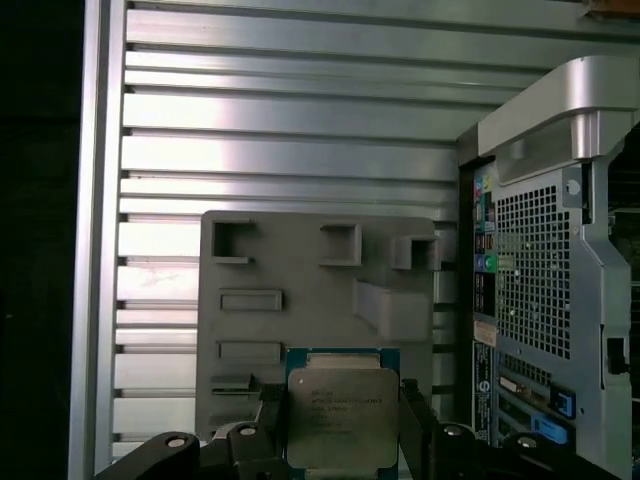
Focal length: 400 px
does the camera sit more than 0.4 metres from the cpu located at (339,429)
No

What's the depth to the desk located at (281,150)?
Roughly 0.375 metres from the viewpoint.

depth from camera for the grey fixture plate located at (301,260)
I'd say 0.366 metres.

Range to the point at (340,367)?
It's roughly 0.152 metres from the lens.

